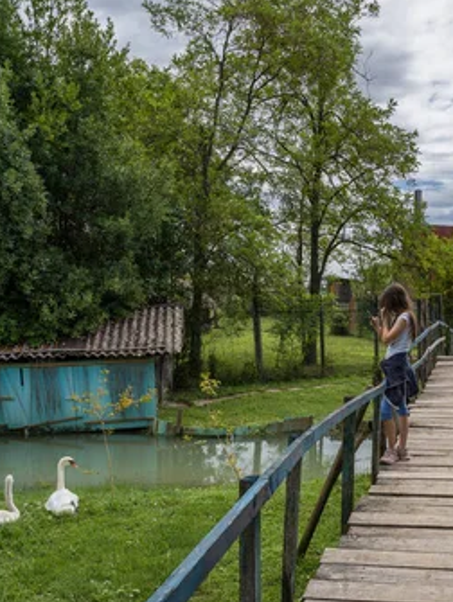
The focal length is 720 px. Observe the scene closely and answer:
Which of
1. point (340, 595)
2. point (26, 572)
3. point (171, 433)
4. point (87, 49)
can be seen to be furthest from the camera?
point (87, 49)

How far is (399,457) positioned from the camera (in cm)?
674

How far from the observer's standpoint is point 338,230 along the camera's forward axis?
25.6 metres

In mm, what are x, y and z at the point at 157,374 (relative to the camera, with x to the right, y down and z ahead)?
(-1717, 1865, 18131)

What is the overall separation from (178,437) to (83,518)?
6.38 meters

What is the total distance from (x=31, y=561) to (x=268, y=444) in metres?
7.38

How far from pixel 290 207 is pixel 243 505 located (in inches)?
933

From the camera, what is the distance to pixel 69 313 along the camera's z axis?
1634 cm

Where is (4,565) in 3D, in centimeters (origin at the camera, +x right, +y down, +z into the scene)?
(-220, 263, 717)

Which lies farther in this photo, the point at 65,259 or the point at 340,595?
the point at 65,259

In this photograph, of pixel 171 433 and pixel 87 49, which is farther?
pixel 87 49

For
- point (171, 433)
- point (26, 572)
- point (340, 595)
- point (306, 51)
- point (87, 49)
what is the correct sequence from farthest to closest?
point (306, 51), point (87, 49), point (171, 433), point (26, 572), point (340, 595)

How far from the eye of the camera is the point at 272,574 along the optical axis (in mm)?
6702

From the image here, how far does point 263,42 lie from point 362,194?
5881mm

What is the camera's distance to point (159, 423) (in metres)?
15.4

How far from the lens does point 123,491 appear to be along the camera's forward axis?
10477mm

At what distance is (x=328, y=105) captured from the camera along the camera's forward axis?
24.9 m

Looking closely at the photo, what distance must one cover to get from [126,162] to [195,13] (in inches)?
249

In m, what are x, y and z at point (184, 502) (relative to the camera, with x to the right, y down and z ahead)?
(-0.55, 2.61, 9.20)

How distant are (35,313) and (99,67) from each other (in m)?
6.21

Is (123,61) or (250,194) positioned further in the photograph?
(250,194)

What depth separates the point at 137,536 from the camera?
7.80 metres

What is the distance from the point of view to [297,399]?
18369 millimetres
